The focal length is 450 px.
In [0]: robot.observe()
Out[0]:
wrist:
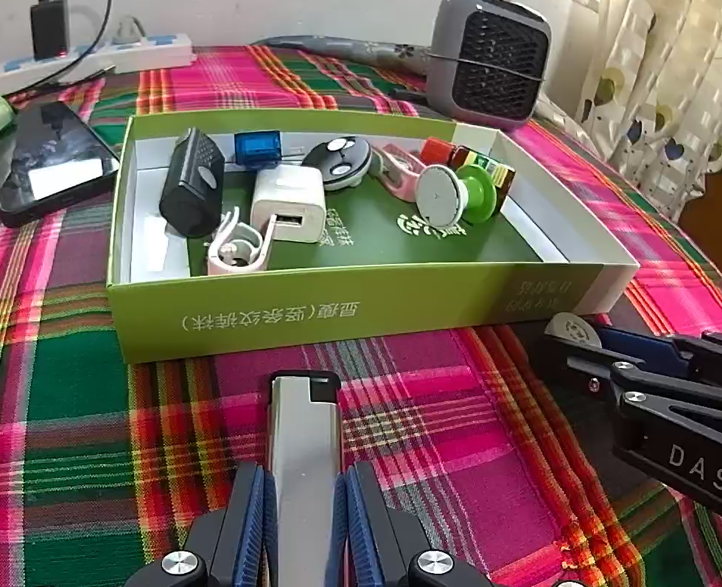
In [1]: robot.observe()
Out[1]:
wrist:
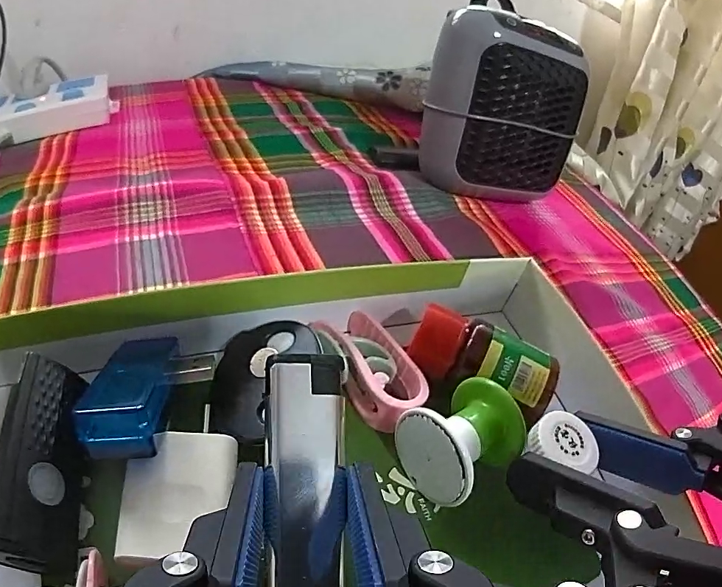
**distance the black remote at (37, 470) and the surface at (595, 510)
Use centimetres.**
My estimate is 15.4 cm.

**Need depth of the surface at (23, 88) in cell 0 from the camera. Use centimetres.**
The surface at (23, 88) in cell 0 sits about 32.3 cm away.

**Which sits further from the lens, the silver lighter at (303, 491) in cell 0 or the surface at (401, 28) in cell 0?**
The surface at (401, 28) in cell 0.

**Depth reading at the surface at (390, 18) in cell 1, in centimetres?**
44.5 cm, roughly.

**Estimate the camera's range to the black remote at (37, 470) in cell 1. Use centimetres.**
About 9.1 cm from the camera.

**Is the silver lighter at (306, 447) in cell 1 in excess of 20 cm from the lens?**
no

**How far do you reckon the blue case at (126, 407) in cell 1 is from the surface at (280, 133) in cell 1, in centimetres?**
That's roughly 27.0 cm.

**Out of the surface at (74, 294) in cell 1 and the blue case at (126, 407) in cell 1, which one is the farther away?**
Looks like the surface at (74, 294) in cell 1.

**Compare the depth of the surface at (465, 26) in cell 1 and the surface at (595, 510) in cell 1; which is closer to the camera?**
Should be the surface at (595, 510) in cell 1.

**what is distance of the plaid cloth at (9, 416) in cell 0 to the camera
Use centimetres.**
Close to 11.0 cm.

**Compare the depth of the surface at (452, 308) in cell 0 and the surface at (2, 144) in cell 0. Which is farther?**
I'd go with the surface at (2, 144) in cell 0.

